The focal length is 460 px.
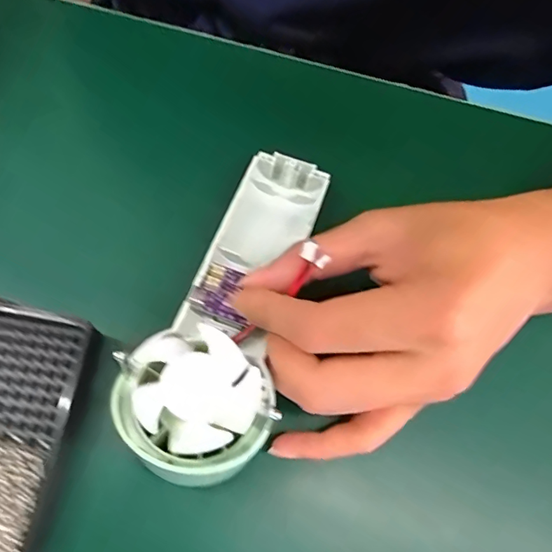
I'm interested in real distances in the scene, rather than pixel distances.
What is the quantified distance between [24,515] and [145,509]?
0.341 m

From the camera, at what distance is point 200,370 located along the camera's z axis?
0.174 meters

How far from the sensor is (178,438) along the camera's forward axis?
16.5 centimetres

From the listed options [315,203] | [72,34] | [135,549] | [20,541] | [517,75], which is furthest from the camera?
[135,549]

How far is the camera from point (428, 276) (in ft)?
0.556

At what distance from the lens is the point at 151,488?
0.485 meters

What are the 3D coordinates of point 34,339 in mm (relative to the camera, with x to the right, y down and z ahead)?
(-113, 30, 203)

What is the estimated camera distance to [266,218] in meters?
0.256

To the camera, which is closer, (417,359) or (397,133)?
(417,359)

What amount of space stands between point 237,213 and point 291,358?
8.9 cm

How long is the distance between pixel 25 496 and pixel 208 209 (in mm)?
233

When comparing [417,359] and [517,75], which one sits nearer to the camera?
[417,359]

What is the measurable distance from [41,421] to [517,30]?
1.175ft

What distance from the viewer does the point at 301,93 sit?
0.351 metres

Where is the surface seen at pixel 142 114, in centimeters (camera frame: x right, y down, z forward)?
(-10.1, -11.8, 34.6)

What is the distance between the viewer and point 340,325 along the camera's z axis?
0.554 feet

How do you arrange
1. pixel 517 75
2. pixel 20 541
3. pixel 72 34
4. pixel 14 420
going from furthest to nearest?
1. pixel 517 75
2. pixel 72 34
3. pixel 14 420
4. pixel 20 541

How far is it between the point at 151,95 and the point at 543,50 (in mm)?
258

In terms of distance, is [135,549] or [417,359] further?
[135,549]

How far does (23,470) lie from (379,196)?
0.257 meters

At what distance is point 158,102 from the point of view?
1.145 feet

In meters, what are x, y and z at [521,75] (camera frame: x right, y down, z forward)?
(0.164, -0.133, 0.352)

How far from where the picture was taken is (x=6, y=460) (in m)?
0.179
